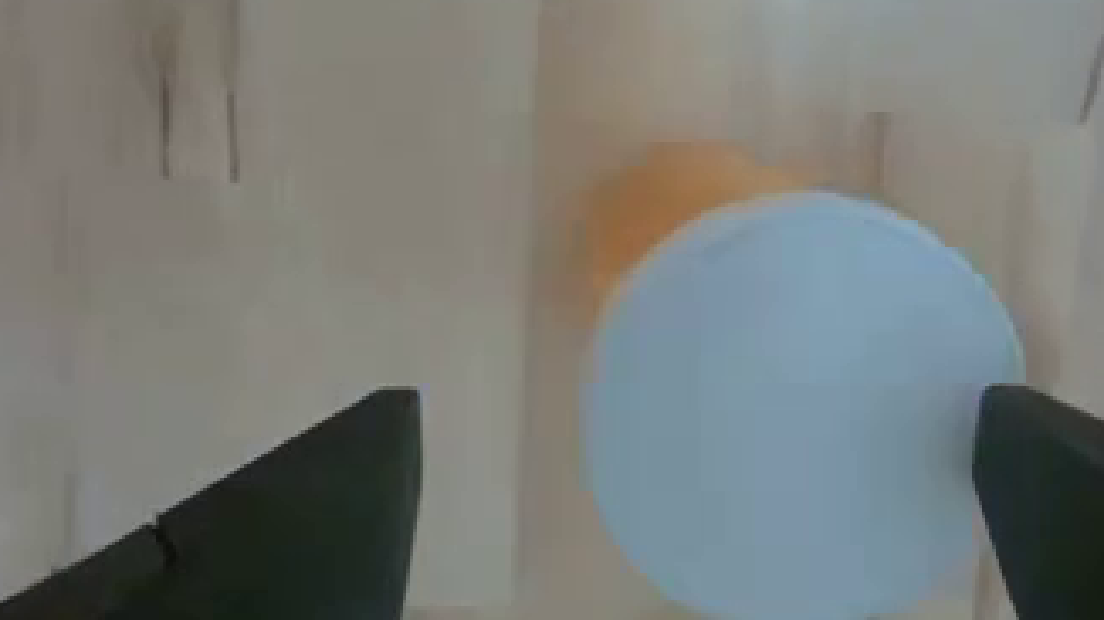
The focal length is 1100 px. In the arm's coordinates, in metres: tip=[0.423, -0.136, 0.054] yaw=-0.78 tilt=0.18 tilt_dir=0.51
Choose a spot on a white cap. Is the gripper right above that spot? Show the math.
White cap: pixel (807, 340)
Spot straight below the gripper: (701, 426)
Gap right in the image ≈ 0.006 m
Gap up in the image ≈ 0.014 m
Image right, in the arm's axes = (cos(yaw), sin(yaw)) = (cos(-0.78), sin(-0.78)) = (0.711, -0.703)
Image up, in the arm's axes = (-sin(yaw), cos(yaw)) = (0.703, 0.711)
Move = gap right × image right + gap up × image up = 0.006 × (0.711, -0.703) + 0.014 × (0.703, 0.711) = (0.014, 0.006) m
Goal = tip + move = (0.423, -0.136) + (0.014, 0.006) = (0.437, -0.130) m
Length of the move = √(0.014² + 0.006²) = 0.015 m
Lined up (within 0.02 m)? 0.015 < 0.02, so yes
